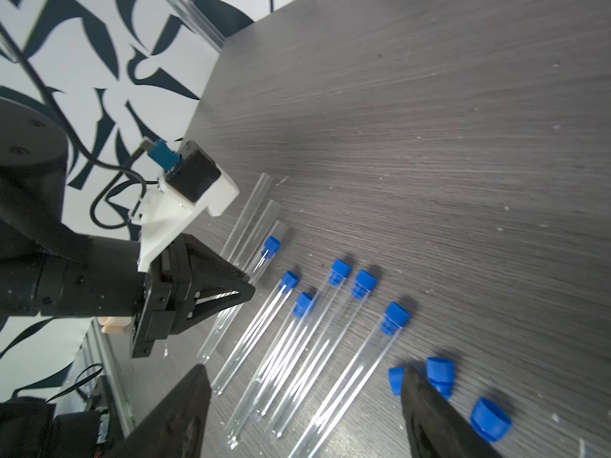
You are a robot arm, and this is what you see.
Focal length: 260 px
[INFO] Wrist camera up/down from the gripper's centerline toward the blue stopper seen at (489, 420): Down
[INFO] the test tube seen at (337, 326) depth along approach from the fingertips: 4.1 inches
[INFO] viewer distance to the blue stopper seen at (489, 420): 5.4 inches
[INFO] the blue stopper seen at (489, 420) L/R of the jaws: Right
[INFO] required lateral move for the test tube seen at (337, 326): Right
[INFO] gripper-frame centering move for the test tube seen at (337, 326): Right: 0.8 inches, down: 3.2 inches
